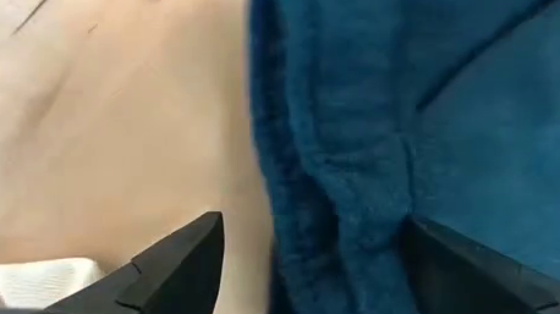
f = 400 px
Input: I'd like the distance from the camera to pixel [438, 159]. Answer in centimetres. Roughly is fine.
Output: I'd say 13cm.
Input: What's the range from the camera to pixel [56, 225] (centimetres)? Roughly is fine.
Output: Close to 11cm.
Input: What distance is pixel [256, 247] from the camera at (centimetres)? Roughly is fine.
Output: I'd say 13cm.
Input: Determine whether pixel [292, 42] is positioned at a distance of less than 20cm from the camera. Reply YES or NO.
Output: YES
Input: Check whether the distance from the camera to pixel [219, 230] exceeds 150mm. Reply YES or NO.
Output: NO
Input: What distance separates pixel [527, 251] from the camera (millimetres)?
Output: About 143mm.
